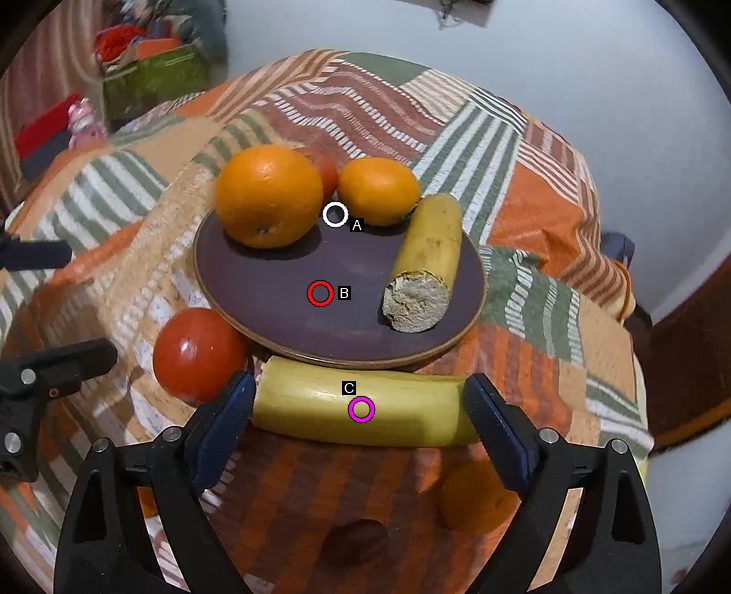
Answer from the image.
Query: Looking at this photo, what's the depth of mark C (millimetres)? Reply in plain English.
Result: 107 millimetres.
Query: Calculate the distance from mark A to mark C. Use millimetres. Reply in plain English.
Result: My estimate is 154 millimetres.
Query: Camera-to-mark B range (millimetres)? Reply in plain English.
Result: Around 162 millimetres.
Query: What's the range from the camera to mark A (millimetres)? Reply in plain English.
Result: About 212 millimetres.
